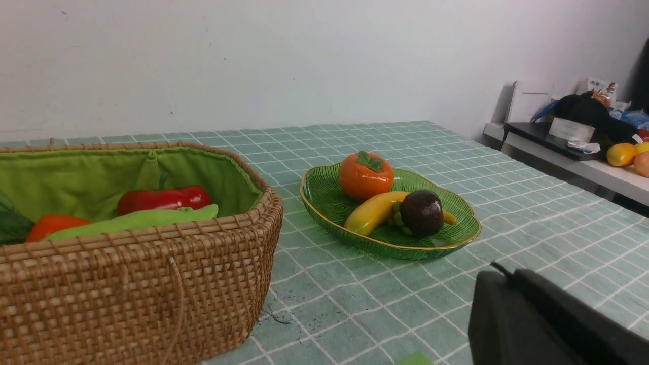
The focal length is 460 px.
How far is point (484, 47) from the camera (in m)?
1.155
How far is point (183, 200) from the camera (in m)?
0.414
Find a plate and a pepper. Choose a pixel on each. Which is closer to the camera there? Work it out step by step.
Plate: pixel (330, 206), depth: about 64.3 cm
Pepper: pixel (190, 196), depth: about 42.2 cm
Compare the depths: 42.2 < 64.3
Closer to the camera: pepper
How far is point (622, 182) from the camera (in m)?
1.068
